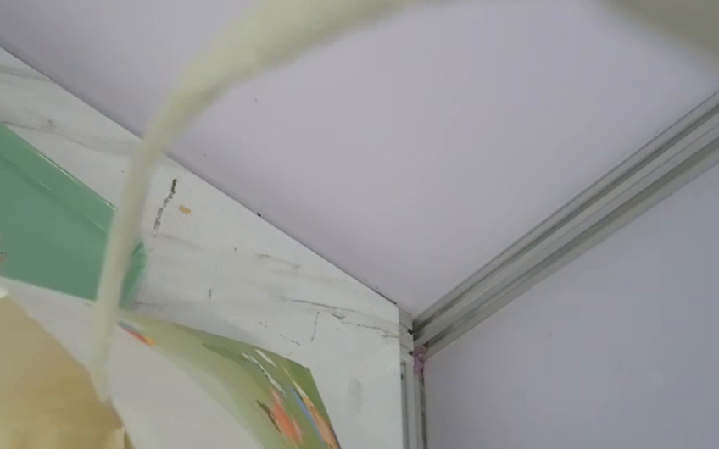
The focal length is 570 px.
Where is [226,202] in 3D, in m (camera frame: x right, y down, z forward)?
(-0.131, -0.020, 0.547)

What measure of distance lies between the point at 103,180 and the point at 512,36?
1.150 ft

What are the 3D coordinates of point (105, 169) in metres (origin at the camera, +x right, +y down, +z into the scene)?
(-0.219, -0.046, 0.462)

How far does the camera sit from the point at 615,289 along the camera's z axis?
546 mm

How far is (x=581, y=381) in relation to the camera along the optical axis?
20.47 inches

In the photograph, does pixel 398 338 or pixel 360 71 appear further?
pixel 398 338

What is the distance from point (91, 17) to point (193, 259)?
0.728 feet

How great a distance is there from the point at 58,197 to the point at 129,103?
0.487 feet

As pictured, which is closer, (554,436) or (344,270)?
(554,436)

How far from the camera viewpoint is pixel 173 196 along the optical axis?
0.500 meters

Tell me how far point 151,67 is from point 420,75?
239mm

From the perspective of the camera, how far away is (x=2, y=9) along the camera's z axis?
0.469 meters

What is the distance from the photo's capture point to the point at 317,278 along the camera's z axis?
0.577 m

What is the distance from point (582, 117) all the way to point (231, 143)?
305 mm

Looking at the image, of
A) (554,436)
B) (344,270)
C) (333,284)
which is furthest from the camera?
(344,270)

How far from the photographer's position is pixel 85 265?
0.387m

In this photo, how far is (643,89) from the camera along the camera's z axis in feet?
1.772

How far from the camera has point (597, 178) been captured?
587 mm

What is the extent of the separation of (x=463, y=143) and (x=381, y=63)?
10.6 centimetres

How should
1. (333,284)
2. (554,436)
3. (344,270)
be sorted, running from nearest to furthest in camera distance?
(554,436)
(333,284)
(344,270)

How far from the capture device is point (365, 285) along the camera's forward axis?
0.658 metres

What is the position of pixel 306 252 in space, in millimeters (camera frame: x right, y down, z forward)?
(-58, 28, 589)

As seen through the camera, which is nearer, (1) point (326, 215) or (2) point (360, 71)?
(2) point (360, 71)
